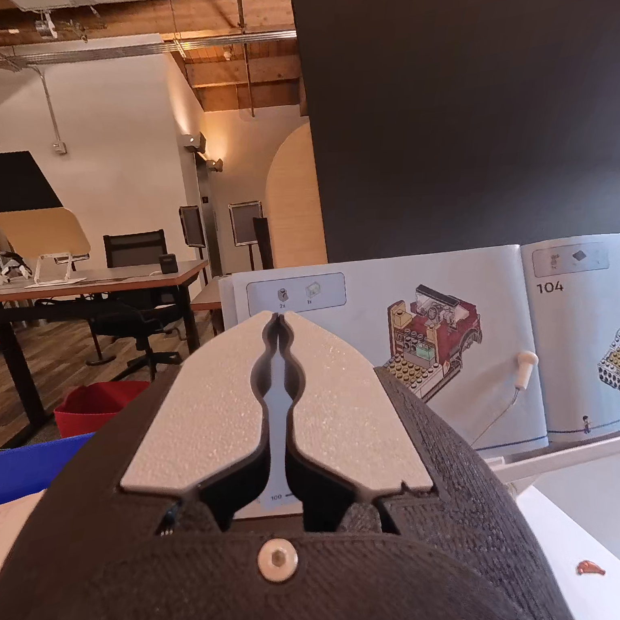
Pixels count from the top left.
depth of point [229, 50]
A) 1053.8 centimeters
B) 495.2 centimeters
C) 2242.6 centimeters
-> B) 495.2 centimeters
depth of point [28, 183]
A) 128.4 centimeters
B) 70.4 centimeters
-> A) 128.4 centimeters
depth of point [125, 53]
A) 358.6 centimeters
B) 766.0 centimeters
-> A) 358.6 centimeters
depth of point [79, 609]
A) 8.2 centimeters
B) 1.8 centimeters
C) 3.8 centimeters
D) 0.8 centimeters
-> C) 3.8 centimeters
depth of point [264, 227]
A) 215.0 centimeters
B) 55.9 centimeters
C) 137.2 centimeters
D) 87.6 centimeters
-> A) 215.0 centimeters
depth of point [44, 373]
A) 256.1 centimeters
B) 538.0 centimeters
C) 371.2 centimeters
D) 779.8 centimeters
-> A) 256.1 centimeters
